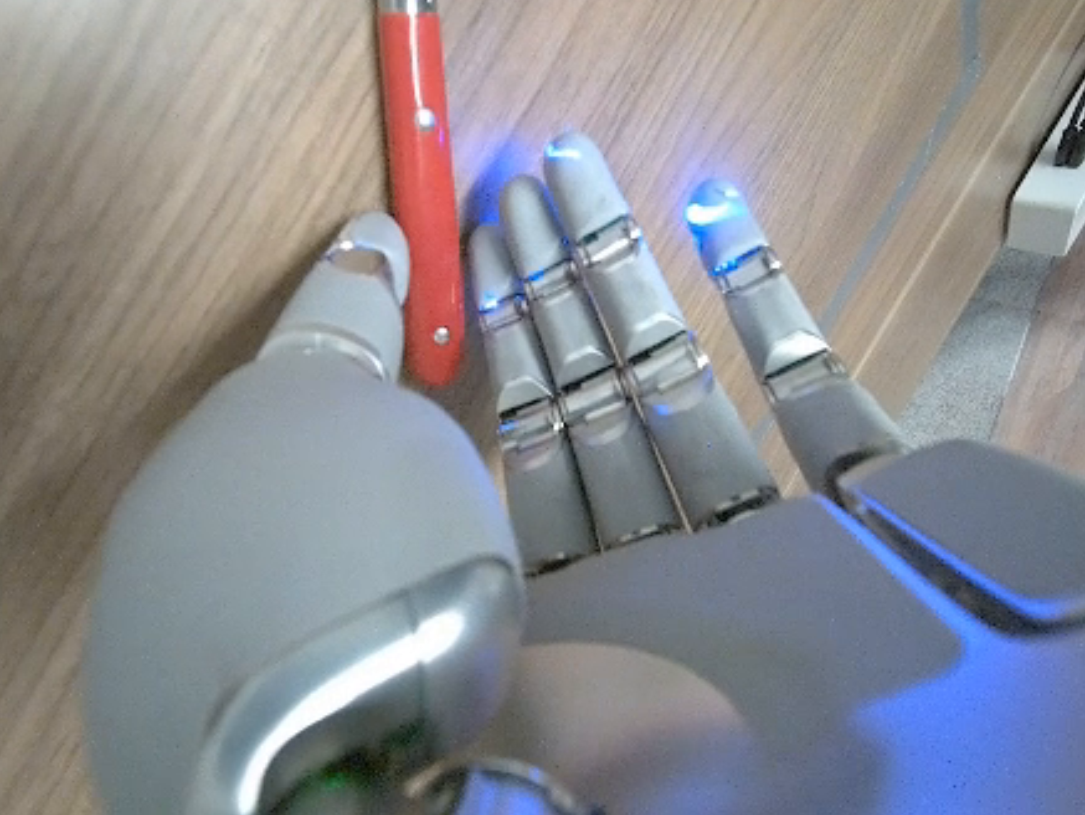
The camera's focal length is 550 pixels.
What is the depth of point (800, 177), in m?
0.232
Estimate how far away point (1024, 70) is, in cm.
33.3
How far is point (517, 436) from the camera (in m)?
0.112
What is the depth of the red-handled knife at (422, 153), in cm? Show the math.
Real size ~ 1.4 cm
Edges: (385, 156), (449, 151)
Size in the image = sqrt((449 - 385)**2 + (156 - 151)**2) = 64 px
Depth = focal length * real size / size in the image = 550 * 1.4 / 64 = 12.0 cm
